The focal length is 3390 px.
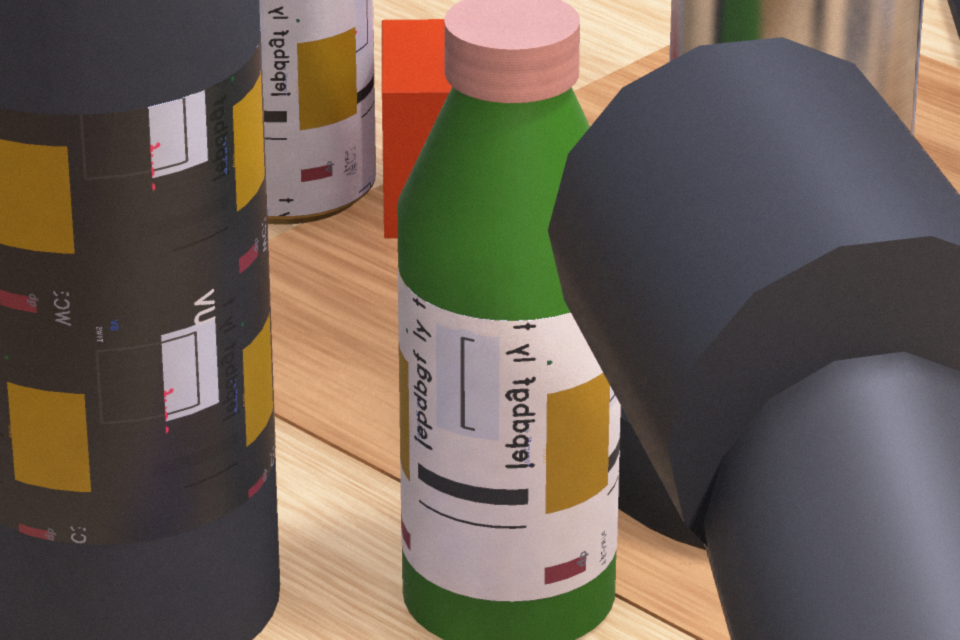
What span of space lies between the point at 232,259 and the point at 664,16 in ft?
1.25

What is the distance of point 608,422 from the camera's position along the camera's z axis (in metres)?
0.79

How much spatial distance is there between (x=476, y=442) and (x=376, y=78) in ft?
1.03

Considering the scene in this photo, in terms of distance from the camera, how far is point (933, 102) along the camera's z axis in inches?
41.45

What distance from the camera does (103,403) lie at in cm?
75.5

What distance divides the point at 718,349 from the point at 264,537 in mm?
390

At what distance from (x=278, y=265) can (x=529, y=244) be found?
0.739 ft

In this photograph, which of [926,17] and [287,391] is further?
[926,17]

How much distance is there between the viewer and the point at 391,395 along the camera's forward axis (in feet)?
2.96

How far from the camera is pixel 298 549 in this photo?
2.768ft

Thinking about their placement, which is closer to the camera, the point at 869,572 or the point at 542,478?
the point at 869,572

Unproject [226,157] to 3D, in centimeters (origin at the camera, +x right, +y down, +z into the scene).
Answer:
(-5.5, -3.6, 74.2)

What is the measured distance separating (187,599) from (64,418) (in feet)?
0.19

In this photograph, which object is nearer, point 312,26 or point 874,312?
point 874,312

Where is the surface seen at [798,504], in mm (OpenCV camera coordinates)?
(40, 23, 422)

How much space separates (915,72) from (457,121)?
0.13 metres

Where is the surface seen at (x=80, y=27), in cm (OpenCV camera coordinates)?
(-8.3, -6.1, 70.8)

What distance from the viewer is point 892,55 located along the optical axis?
79.6 cm

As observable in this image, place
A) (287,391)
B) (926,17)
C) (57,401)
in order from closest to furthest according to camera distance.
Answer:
(57,401)
(287,391)
(926,17)

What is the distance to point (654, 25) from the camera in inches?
43.44

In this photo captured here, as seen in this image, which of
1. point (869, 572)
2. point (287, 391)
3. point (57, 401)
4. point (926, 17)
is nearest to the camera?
point (869, 572)

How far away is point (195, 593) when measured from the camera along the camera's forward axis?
789 millimetres

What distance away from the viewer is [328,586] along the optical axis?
0.83 m
